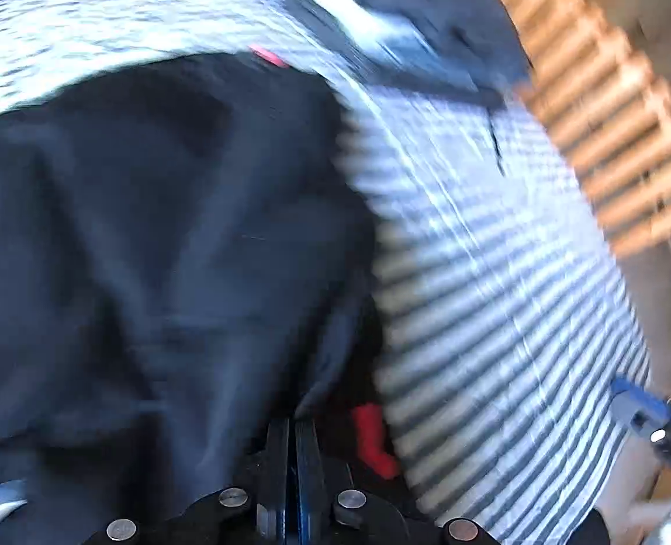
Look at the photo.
Operator: If you measured from the camera, would the spot at (106, 408) or the spot at (546, 286) be closer?
Robot: spot at (106, 408)
Operator: If you measured from the camera, would the spot at (436, 336) or the spot at (375, 109) be closer?
Robot: spot at (436, 336)
Operator: If you measured from the camera, would the spot at (422, 511) or the spot at (550, 131) be closer?
Robot: spot at (422, 511)
Operator: How far from the camera would you say the spot at (103, 423) is (centimeters)? Round it. Number only.
Robot: 17
Operator: Checking: how far is the spot at (436, 336) from the spot at (550, 131) (centimeters)? Round it. Number only.
Robot: 60
